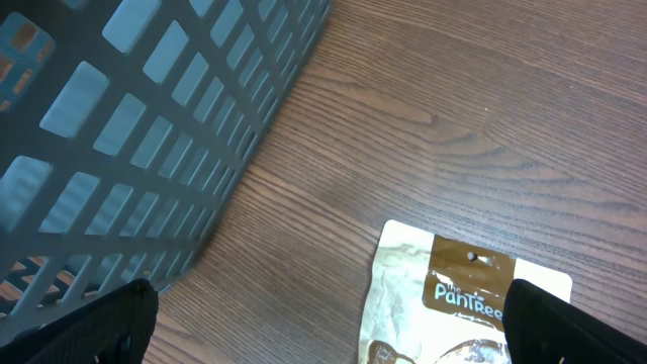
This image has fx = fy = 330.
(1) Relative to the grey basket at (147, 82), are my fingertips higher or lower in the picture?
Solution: Lower
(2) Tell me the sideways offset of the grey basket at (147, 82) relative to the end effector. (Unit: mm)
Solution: 75 mm to the left
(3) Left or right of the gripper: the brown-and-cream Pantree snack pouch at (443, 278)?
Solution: Right
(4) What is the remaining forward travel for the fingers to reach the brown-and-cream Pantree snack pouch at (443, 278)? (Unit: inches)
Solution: 5.3 in
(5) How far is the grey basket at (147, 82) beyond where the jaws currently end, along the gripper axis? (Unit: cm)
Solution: 7.3 cm
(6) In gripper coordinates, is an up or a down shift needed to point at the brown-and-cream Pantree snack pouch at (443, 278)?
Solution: Down
